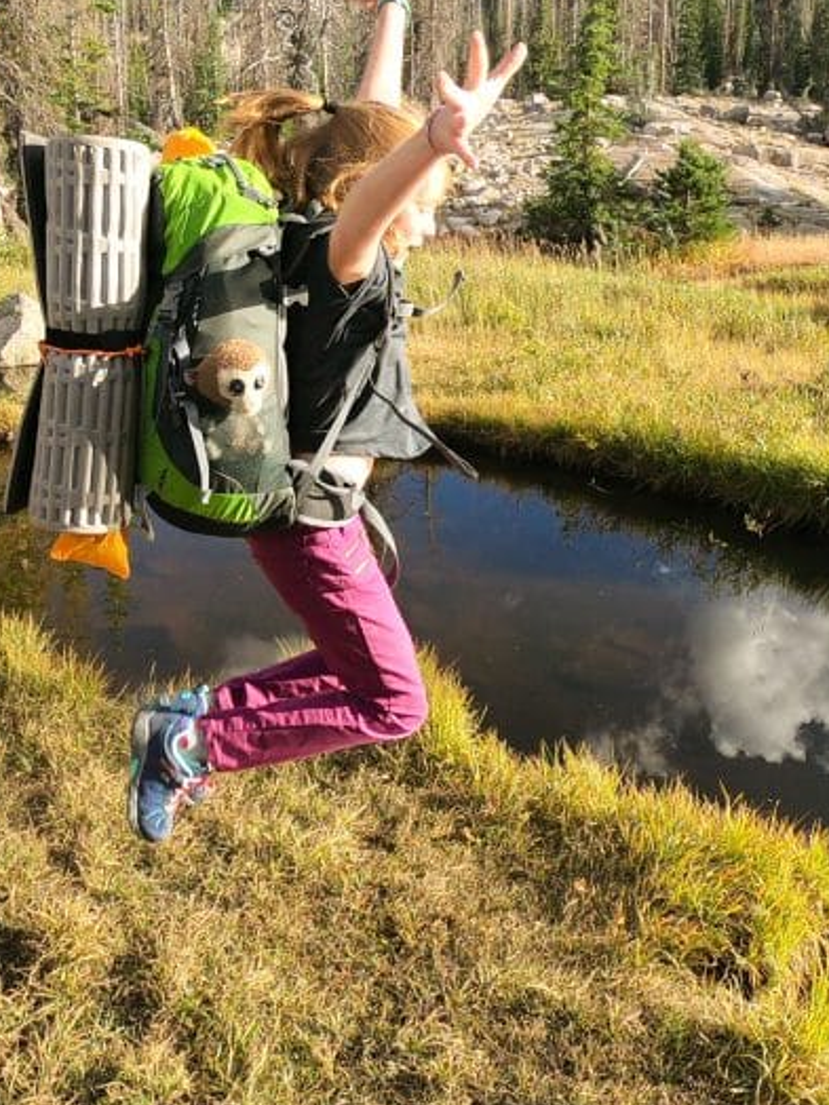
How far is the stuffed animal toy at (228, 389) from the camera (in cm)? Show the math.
Opposite edges: (240, 337), (240, 451)
Physical span ≈ 28.1 cm
Span in pixels = 451 - 337 = 114 px
Focal length ≈ 940 px
Distance = focal length · physical span / span in pixels = 940 · 28.1 / 114 = 231.7 cm
